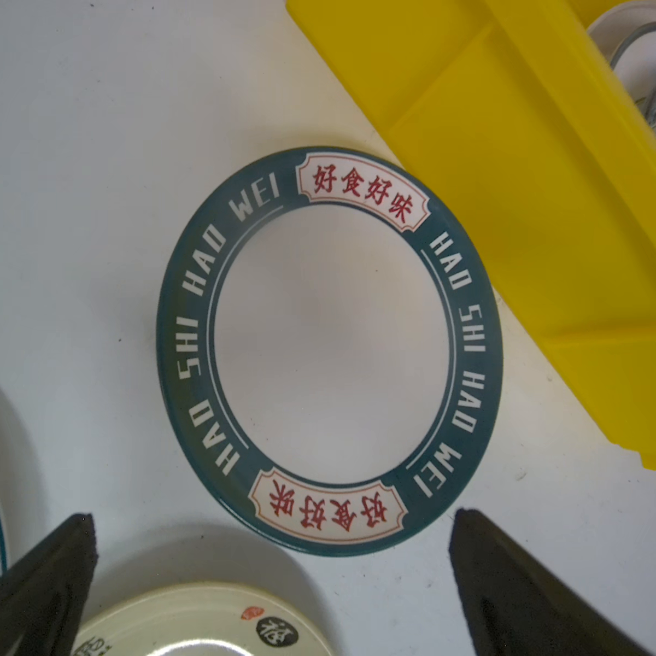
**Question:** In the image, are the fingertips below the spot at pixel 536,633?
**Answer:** no

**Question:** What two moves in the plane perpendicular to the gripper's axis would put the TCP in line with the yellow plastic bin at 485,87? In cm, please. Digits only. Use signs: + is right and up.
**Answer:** [9.1, 10.1]

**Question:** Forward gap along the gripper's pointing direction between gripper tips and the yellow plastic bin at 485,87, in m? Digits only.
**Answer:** 0.119

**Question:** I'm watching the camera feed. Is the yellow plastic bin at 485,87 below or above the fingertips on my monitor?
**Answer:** above

